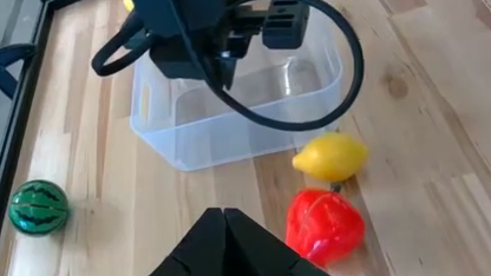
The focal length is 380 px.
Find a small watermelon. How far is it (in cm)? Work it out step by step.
Location: (38, 205)
Edge pixels: (31, 180), (44, 234)
Span in the image = √((44 - 31)² + (234 - 180)²) = 56 px
Physical span ≈ 6.0 cm
Depth = focal length × physical span / span in the image = 380 × 6.0 / 56 = 40.7 cm
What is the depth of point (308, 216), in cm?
29.8
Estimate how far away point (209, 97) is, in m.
0.46
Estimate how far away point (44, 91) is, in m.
0.59
